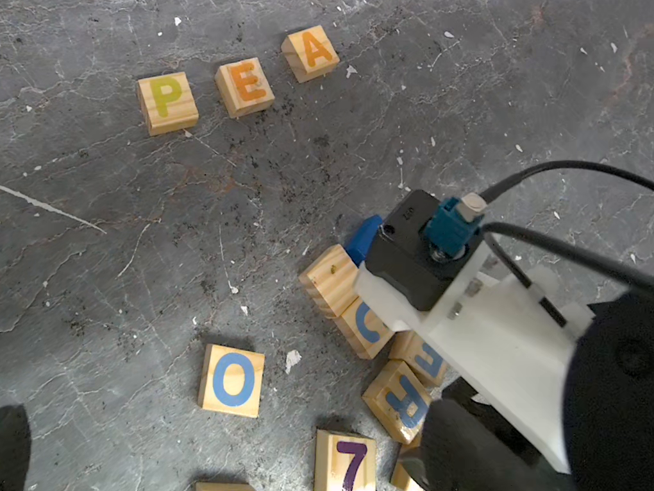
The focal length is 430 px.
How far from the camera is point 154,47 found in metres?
0.251

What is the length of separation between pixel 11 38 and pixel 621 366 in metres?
0.292

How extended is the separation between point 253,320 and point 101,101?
0.498 feet

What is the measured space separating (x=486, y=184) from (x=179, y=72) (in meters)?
0.246

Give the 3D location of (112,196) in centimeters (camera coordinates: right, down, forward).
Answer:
(-12.1, -2.6, 22.3)

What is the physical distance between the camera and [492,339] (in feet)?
0.579

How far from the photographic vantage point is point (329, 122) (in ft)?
1.003

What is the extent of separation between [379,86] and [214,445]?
255 mm

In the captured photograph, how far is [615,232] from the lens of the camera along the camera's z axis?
16.55 inches

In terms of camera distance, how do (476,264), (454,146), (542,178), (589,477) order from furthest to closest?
(542,178) > (454,146) > (476,264) > (589,477)

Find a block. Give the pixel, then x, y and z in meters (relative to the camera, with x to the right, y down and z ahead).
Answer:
(310,52), at (-0.012, -0.125, 0.292)

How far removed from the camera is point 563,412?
106mm

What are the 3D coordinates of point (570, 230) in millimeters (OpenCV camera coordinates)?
(185, -15, 397)

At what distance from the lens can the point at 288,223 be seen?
0.903 feet

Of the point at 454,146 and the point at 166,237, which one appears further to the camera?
the point at 454,146

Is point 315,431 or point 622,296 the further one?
point 315,431

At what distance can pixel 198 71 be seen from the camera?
0.863ft

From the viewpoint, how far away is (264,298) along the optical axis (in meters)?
0.258
